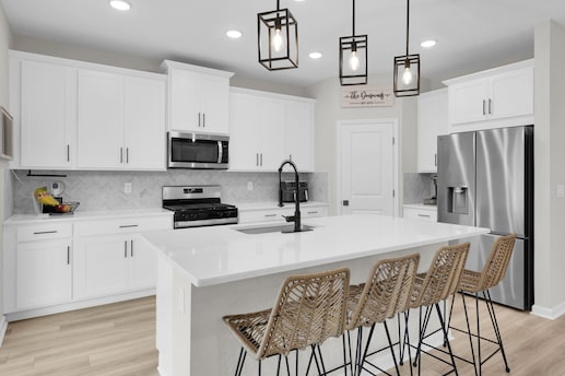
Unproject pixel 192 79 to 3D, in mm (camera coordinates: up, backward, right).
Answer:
(1264, -4211, -1038)

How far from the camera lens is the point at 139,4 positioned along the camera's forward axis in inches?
115

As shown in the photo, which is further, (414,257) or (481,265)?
(481,265)

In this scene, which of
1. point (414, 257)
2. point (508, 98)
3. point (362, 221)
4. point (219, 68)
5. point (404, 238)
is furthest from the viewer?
point (219, 68)

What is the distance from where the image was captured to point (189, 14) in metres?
3.12

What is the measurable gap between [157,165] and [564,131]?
162 inches

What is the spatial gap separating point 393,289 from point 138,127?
3274mm

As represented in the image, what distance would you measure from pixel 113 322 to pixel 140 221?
1.00 metres

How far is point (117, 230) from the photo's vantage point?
3.65m

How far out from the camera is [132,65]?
4.20 metres

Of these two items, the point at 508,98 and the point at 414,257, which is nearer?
the point at 414,257

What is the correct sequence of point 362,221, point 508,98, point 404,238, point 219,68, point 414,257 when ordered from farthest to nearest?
point 219,68, point 508,98, point 362,221, point 404,238, point 414,257

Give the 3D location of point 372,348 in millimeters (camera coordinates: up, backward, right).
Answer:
(-1045, -2397, 587)

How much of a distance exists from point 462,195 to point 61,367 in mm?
3811

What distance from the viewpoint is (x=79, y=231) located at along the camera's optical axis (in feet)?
11.3

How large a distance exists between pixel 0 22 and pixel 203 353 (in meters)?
3.03

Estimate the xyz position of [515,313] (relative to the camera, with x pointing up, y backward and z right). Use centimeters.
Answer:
(-116, -336, 216)

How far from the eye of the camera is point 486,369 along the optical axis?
94.6 inches

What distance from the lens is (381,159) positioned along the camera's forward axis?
481cm

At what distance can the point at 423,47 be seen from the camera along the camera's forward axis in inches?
151

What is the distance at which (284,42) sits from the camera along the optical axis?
2137mm

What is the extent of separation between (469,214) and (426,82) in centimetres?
217
